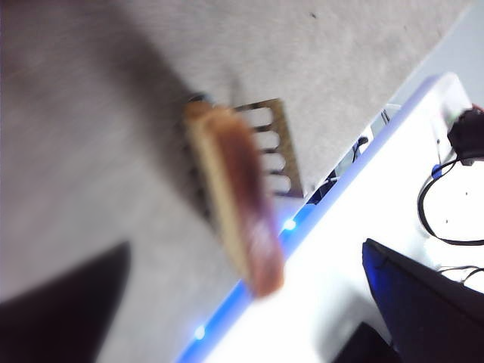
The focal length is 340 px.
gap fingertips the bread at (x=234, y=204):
0.06m
